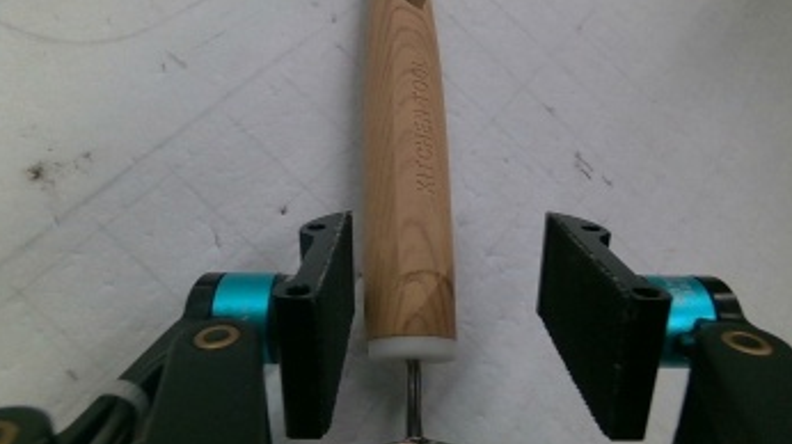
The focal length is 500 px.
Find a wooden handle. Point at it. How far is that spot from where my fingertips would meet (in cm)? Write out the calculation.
Where the fingertips would meet: at (443, 263), depth ≈ 11.4 cm
Wooden handle: at (408, 252), depth ≈ 10.7 cm
Ahead = object depth - fingertip depth = 10.7 - 11.4 = -0.7 cm
Right of the fingertips ≈ -0.8 cm
Down from the fingertips ≈ -0.3 cm
Distance = √(ahead² + right² + down²) = √((-0.7)² + (-0.8)² + (-0.3)²) = 1.1 cm
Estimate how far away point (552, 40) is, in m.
0.174
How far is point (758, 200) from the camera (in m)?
0.183
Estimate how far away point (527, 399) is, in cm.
12.9
